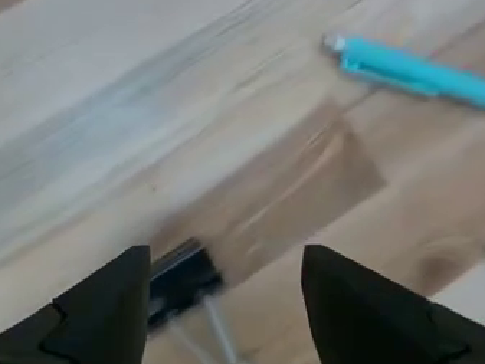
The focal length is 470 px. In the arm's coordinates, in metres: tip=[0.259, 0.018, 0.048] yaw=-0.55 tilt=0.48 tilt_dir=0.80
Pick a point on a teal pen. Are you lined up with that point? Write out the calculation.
Teal pen: at (377, 62)
Going straight down, the gripper lands at: (198, 260)
Gap right in the picture ~ 0.066 m
Gap up in the picture ~ 0.072 m
Picture right, in the arm's axes = (cos(yaw), sin(yaw)) = (cos(-0.55), sin(-0.55)) = (0.853, -0.523)
Picture up, in the arm's axes = (-sin(yaw), cos(yaw)) = (0.523, 0.853)
Move = gap right * picture right + gap up * picture up = 0.066 * (0.853, -0.523) + 0.072 * (0.523, 0.853) = (0.094, 0.027) m
New position = tip + move = (0.259, 0.018) + (0.094, 0.027) = (0.353, 0.045) m
Length of the move = sqrt(0.094**2 + 0.027**2) = 0.098 m
Lined up (within 0.02 m)? 0.098 >= 0.02, so no
